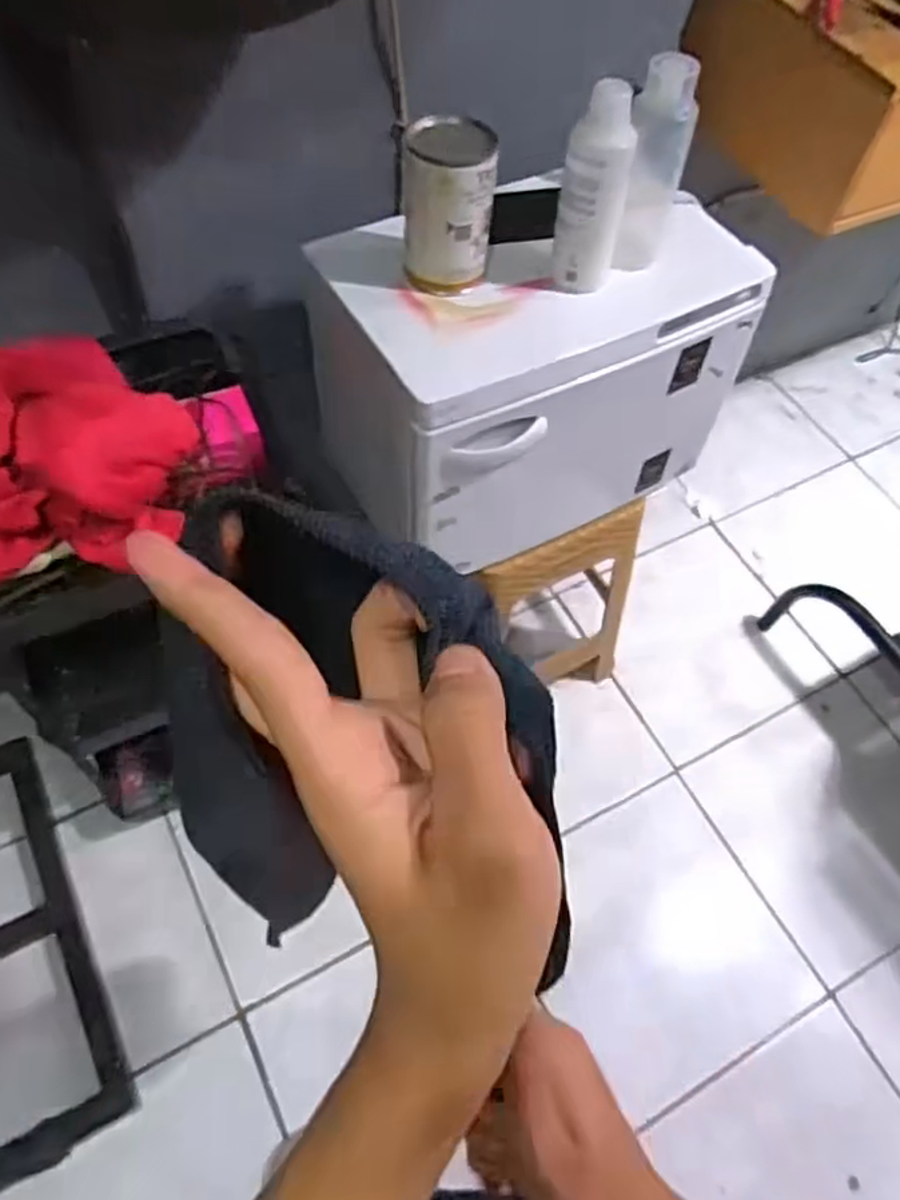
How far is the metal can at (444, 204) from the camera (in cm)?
81.9
